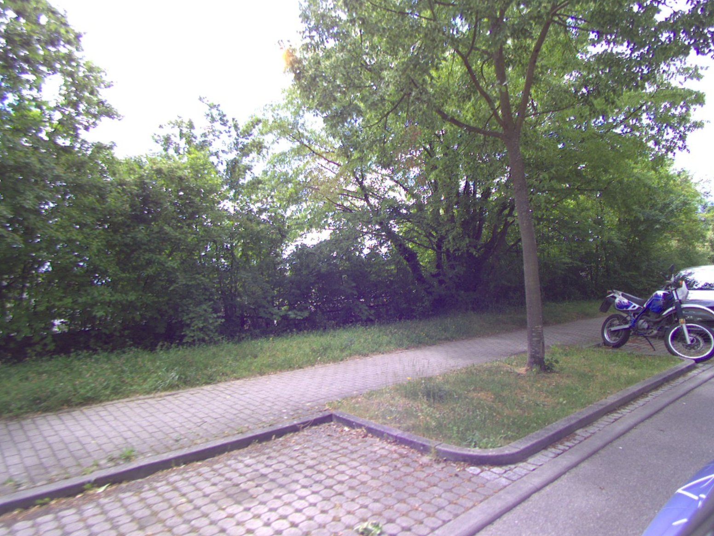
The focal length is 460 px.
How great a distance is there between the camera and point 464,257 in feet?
45.6

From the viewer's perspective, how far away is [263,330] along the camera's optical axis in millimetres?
11108

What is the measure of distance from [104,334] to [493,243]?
11.0m

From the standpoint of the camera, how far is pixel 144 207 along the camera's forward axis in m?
8.11

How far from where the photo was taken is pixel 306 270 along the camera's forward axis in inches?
532

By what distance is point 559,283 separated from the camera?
59.4ft

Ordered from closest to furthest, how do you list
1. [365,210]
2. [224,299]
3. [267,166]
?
[224,299]
[365,210]
[267,166]

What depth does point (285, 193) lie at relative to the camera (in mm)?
11476

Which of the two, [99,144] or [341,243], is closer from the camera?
[99,144]

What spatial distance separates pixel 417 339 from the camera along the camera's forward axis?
29.1ft

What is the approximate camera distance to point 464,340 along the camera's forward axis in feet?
30.1

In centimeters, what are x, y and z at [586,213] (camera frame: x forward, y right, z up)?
(1607, 776, 179)

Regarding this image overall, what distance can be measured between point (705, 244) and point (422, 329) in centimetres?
2097

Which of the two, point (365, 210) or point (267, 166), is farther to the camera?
point (267, 166)

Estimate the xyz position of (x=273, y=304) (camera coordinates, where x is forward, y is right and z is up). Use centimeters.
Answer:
(1151, -213, -89)

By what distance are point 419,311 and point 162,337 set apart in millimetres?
7528

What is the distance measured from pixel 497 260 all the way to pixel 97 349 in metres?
10.5

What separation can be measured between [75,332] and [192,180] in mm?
3529

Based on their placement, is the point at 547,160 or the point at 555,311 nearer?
the point at 547,160

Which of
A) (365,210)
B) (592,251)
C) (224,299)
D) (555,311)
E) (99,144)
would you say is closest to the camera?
(99,144)

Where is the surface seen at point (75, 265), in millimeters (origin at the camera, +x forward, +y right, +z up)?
(6602, -4242, 45)

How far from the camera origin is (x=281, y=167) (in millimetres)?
15354

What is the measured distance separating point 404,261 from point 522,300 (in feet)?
13.1
